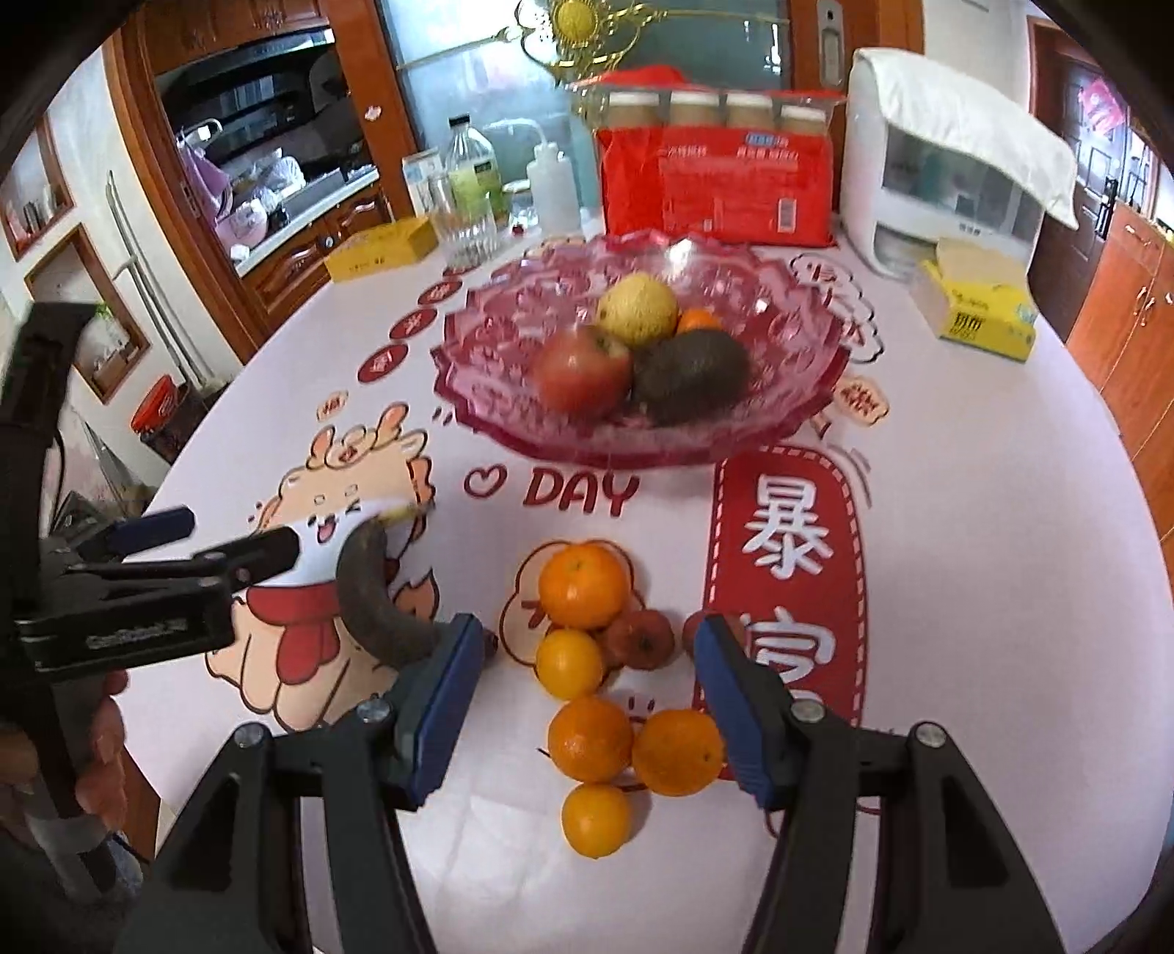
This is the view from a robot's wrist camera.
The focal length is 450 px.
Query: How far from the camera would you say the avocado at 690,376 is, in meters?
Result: 0.260 meters
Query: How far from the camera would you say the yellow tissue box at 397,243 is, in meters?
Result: 0.526 meters
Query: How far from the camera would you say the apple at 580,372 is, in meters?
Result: 0.266 meters
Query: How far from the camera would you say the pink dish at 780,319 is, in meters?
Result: 0.294 meters
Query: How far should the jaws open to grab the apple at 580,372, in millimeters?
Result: 62 millimeters
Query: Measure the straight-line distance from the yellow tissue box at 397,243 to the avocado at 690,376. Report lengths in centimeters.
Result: 52.6 centimeters
